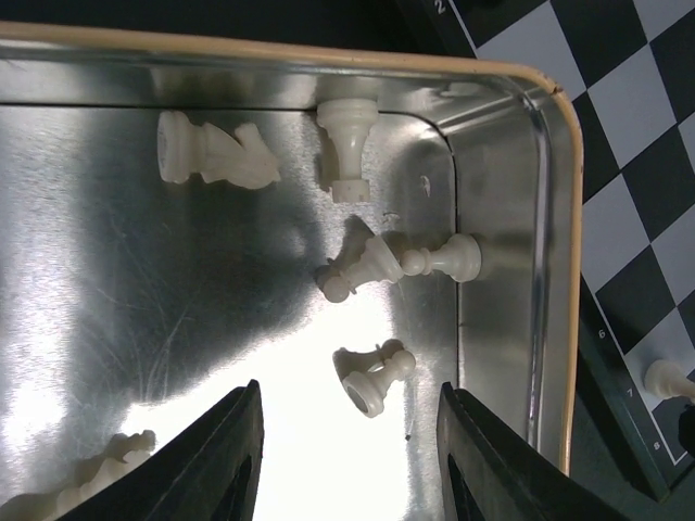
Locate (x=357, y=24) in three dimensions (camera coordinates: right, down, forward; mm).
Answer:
(3, -74, 131)

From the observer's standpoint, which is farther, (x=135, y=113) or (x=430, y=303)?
(x=430, y=303)

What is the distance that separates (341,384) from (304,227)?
0.054 meters

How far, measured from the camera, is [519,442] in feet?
0.221

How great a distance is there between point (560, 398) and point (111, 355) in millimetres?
121

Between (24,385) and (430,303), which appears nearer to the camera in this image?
(24,385)

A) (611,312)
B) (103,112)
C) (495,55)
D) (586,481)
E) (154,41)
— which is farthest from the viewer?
(586,481)

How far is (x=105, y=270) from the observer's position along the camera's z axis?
0.116 meters

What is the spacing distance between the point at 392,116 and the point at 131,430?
4.83 inches

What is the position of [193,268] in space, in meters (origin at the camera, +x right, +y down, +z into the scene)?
(-0.045, 0.002, 0.123)

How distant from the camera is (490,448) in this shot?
66 mm

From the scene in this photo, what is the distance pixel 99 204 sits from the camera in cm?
11.3

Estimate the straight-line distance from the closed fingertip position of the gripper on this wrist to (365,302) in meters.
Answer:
0.049

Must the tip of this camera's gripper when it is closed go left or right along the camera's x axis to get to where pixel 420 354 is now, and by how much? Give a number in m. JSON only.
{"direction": "right", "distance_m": 0.024}

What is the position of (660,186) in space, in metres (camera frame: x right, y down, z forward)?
(0.118, -0.029, 0.159)

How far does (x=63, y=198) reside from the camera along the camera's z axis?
11.0 cm

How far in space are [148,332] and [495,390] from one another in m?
0.106

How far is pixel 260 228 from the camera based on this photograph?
0.127 meters

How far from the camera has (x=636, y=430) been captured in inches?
6.81

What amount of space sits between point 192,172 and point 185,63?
0.037m

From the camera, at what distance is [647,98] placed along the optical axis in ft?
0.498

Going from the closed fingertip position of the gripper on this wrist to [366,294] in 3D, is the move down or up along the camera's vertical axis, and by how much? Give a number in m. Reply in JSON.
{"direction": "up", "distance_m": 0.023}

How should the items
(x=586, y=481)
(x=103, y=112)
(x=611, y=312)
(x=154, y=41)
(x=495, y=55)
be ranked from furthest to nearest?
(x=586, y=481) → (x=611, y=312) → (x=495, y=55) → (x=103, y=112) → (x=154, y=41)

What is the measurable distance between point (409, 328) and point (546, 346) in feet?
0.158

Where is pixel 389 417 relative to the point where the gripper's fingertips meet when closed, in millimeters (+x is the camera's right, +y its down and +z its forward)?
(13, 21, 52)

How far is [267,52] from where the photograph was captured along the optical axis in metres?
0.071
